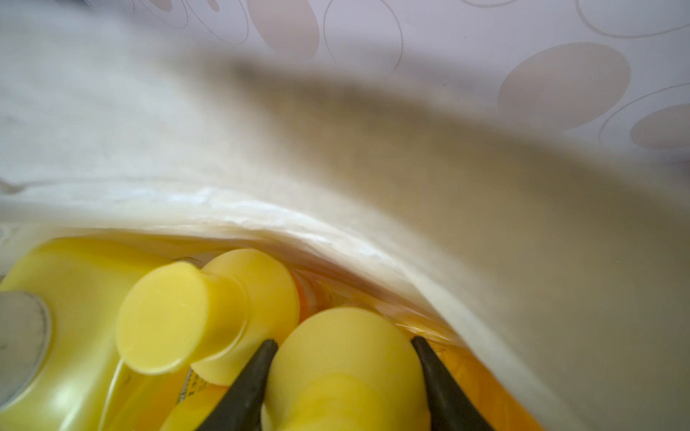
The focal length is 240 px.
[request] Which has the larger depth value, the surface at (195, 287) or the surface at (245, 75)?
[reply] The surface at (245, 75).
[request] I need to know which of the surface at (90, 408) and the surface at (524, 107) is farther from the camera.
[reply] The surface at (524, 107) sits farther back.
[request] Please verify whether the lens is less than 20 cm from the surface at (445, 89). True or false?
[reply] false
[request] Depth reading at the surface at (423, 92)?
[reply] I'd estimate 32.0 cm.
[request] I need to know: is the surface at (585, 86) over 60 cm from the camera? True or false?
[reply] false
[request] What's the as-the-crow-flies distance from the surface at (423, 92) to the surface at (90, 408)?
[reply] That's roughly 37.5 cm.
